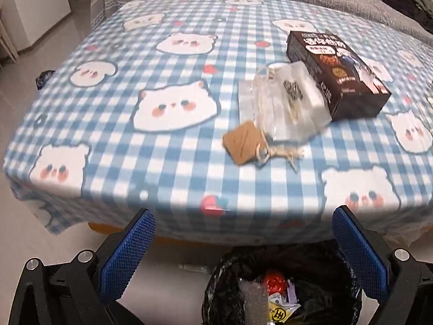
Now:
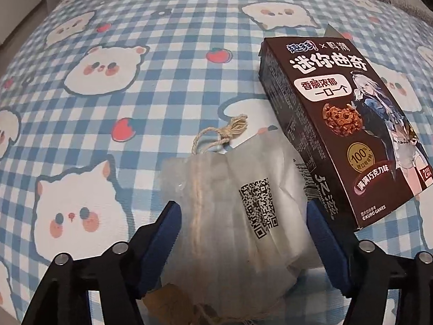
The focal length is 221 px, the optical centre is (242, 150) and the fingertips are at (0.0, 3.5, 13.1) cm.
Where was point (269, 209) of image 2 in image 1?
[298, 91]
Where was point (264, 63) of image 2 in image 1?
[290, 43]
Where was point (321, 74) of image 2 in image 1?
[319, 45]
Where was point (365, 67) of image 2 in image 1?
[345, 46]
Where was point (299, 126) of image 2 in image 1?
[309, 66]
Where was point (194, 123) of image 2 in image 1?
[253, 69]
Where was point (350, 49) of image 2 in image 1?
[336, 39]
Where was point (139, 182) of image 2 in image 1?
[223, 89]
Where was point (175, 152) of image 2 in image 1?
[244, 78]
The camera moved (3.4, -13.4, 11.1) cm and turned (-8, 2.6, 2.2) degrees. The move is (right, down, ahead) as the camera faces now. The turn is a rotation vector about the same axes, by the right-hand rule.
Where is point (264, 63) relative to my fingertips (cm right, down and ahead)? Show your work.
In image 1: (290, 43)
Lens distortion: too large to triangulate
Depth by eye ≈ 17.1 cm
Right of the camera ≈ 1.8 cm
Down from the camera ≈ -7.1 cm
Offset = (right, down, depth) - fingertips = (1.8, -7.1, 17.1) - (0.0, 3.5, 13.1) = (1.8, -10.6, 4.0) cm
Between the fingers? no
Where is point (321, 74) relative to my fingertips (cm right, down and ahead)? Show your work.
In image 1: (319, 45)
Lens distortion: too large to triangulate
Depth by eye ≈ 14.1 cm
Right of the camera ≈ 5.5 cm
Down from the camera ≈ -5.3 cm
Offset = (right, down, depth) - fingertips = (5.5, -5.3, 14.1) - (0.0, 3.5, 13.1) = (5.5, -8.8, 1.0) cm
Between the fingers? no
